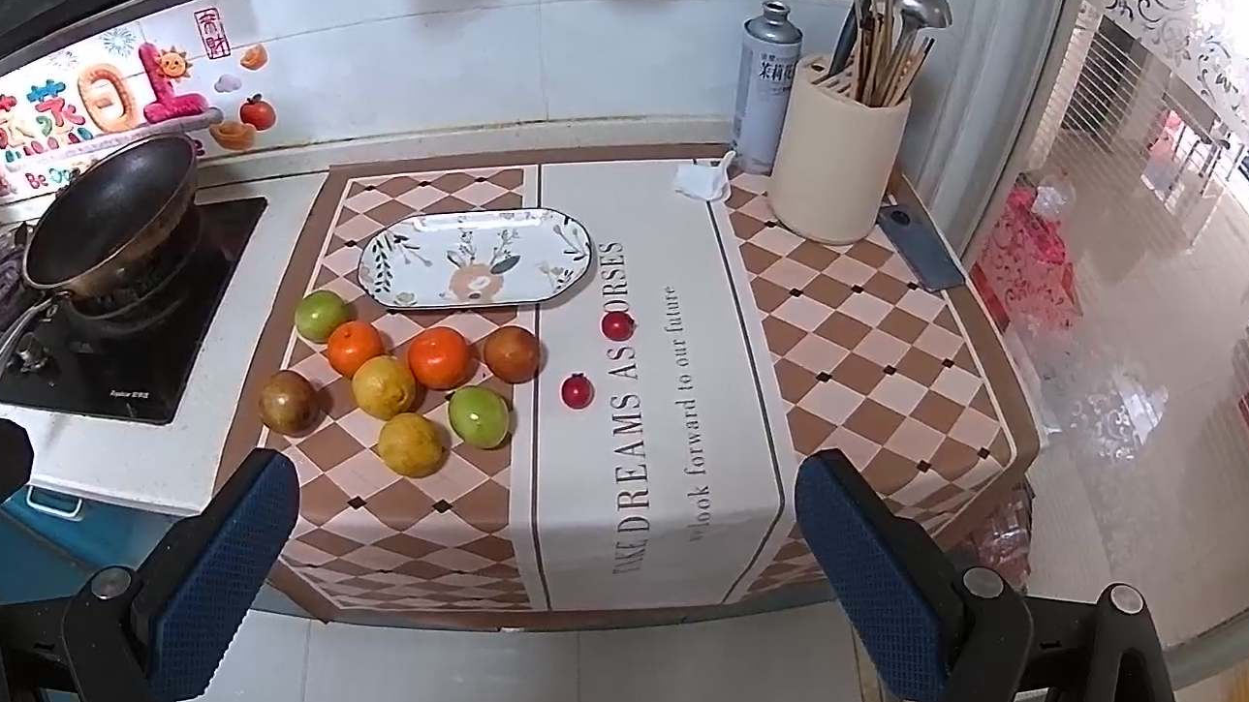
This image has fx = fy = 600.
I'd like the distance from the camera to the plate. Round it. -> 72 cm
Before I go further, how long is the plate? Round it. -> 28 cm
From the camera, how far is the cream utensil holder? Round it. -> 62 cm
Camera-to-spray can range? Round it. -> 68 cm
